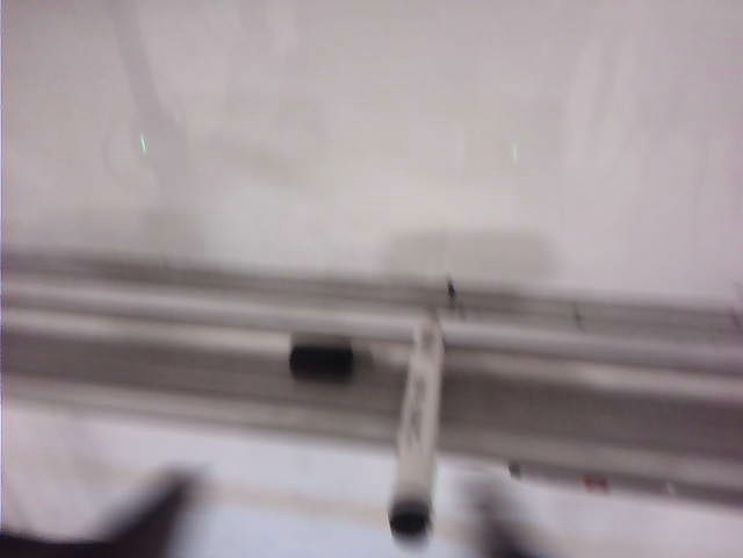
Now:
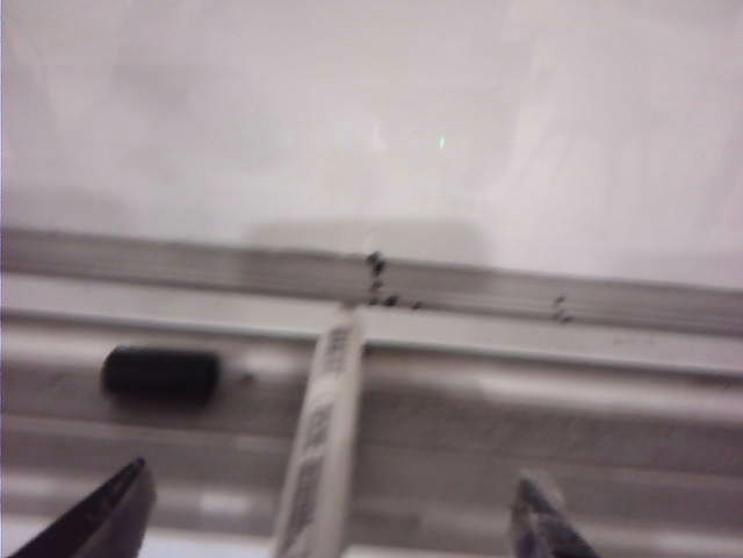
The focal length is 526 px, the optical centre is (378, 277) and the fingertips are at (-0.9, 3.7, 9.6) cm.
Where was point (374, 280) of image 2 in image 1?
[450, 301]
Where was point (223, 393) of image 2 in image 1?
[357, 376]
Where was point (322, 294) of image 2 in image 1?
[416, 309]
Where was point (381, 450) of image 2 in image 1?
[458, 412]
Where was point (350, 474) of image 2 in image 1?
[439, 420]
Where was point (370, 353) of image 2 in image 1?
[448, 350]
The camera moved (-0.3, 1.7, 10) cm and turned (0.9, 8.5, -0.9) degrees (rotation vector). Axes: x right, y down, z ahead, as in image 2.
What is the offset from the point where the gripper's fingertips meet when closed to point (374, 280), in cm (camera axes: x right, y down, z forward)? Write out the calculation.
Same point in image 1: (450, 301)
Lens distortion: small
Without the rotation = (450, 301) rotated by (-0.9, -8.5, 0.9) degrees = (371, 310)
Disparity in y = 310 - 280 = 30 px
Pixels from centre = 310 - 277 = 33 px
Depth = (focal length * move down - pixels from centre * move ahead) / disparity = (526 * 1.7 - 33 * 10) / 30 = (894.2 - 330) / 30 = 564.2 / 30 = 18.8 cm
Right of the camera = (x - centre x) * depth / focal length = (374 - 378) * 18.8 / 526 = -0.1 cm
Down from the camera = (y - centre y) * depth / focal length = (280 - 277) * 18.8 / 526 = 0.1 cm
From the fingertips = (right, down, depth) - fingertips = (-0.1, 0.1, 18.8) - (-0.9, 3.7, 9.6) = (0.8, -3.6, 9.2) cm
Between the fingers? no
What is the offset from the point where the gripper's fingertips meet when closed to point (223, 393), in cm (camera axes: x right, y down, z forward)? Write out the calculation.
Same point in image 1: (357, 376)
Lens distortion: small
Without the rotation = (357, 376) rotated by (-0.9, -8.5, 0.9) degrees = (276, 385)
Disparity in x = 276 - 223 = 53 px
Pixels from centre = 276 - 378 = -102 px
Depth = (focal length * move right - pixels from centre * move ahead) / disparity = (526 * (-0.3) - (-102) * 10) / 53 = (-157.8 - (-1020)) / 53 = 862.2 / 53 = 16.3 cm
Right of the camera = (x - centre x) * depth / focal length = (223 - 378) * 16.3 / 526 = -4.8 cm
Down from the camera = (y - centre y) * depth / focal length = (393 - 277) * 16.3 / 526 = 3.6 cm
From the fingertips = (right, down, depth) - fingertips = (-4.8, 3.6, 16.3) - (-0.9, 3.7, 9.6) = (-3.9, -0.1, 6.7) cm
Between the fingers? no
